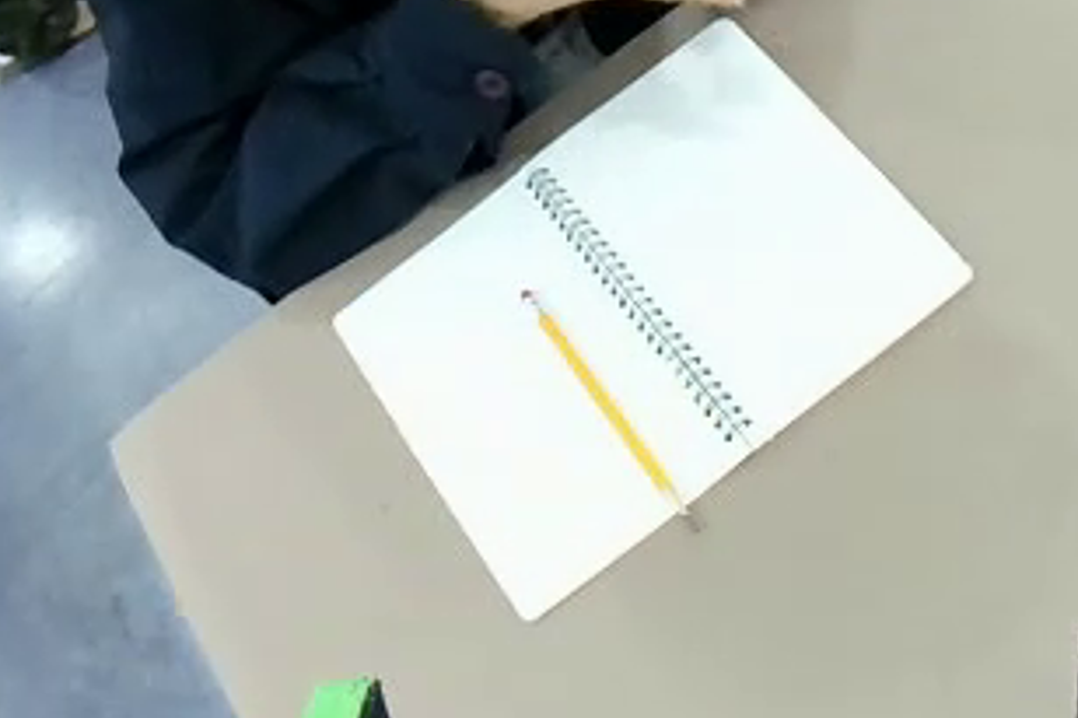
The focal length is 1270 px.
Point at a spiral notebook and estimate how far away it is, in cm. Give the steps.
Location: (729, 260)
Opposite edges: (428, 475), (850, 144)
Apparent size = √((850 - 428)² + (475 - 144)²) = 536 px
Actual size ≈ 28.0 cm
Distance = focal length × actual size / apparent size = 1270 × 28.0 / 536 = 66.3 cm
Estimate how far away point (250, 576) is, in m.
0.66
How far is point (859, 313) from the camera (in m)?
0.62
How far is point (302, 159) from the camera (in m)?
0.66
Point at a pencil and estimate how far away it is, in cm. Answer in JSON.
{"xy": [649, 464], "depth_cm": 62.1}
